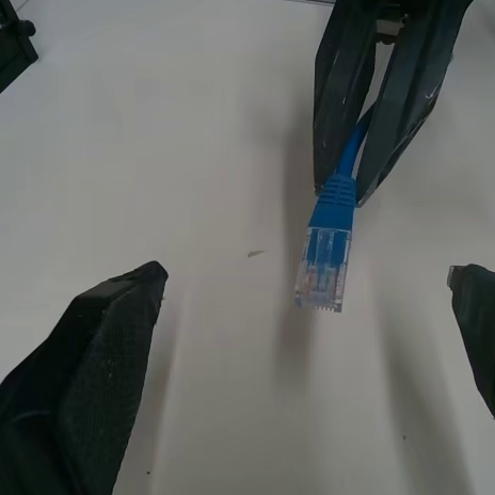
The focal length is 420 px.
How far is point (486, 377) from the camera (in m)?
0.083
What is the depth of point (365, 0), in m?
0.124
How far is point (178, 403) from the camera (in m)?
0.131
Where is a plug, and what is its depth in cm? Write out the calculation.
Position in the image: (321, 267)
Edge pixels: (317, 307), (335, 174)
Size in the image = √((335 - 317)² + (307 - 174)²) = 134 px
Actual size ≈ 3.7 cm
Distance = focal length · actual size / size in the image = 420 · 3.7 / 134 = 11.6 cm
